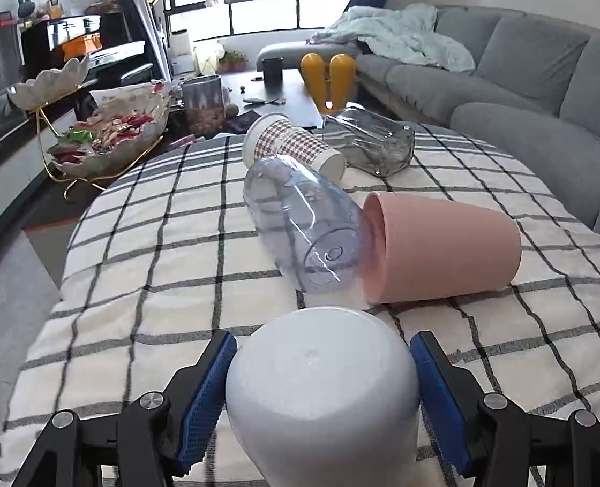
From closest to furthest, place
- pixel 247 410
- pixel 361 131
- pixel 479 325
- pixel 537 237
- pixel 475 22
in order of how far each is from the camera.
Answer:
pixel 247 410, pixel 479 325, pixel 537 237, pixel 361 131, pixel 475 22

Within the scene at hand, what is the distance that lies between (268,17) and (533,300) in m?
4.862

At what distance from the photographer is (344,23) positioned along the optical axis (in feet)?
7.976

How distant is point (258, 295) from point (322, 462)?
16.7 cm

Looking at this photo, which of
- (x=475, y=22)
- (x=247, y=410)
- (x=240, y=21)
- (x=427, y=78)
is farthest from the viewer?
(x=240, y=21)

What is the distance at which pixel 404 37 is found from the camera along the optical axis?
1.853 metres

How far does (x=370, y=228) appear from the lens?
0.229 m

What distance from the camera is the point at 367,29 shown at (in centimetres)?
206.4

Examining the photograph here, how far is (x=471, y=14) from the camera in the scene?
5.423ft

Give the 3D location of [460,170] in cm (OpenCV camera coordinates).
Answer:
(20.0, -9.3, 37.3)

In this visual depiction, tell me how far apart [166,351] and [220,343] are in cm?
12.2

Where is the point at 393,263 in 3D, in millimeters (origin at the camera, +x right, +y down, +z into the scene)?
(52, 11, 179)

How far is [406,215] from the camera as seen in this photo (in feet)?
0.607

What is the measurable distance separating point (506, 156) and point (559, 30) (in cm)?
142.1

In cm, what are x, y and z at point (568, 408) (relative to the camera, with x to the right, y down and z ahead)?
(16.8, 10.4, 13.6)

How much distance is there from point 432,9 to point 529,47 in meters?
1.265

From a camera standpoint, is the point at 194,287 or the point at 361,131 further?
the point at 361,131

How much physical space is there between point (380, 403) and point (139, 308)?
207mm

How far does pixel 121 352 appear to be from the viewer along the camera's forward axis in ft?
0.645

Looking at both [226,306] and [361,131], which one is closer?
[226,306]

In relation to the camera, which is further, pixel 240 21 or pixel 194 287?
pixel 240 21

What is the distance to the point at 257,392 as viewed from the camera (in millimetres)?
85

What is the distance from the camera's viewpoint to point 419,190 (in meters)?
0.340
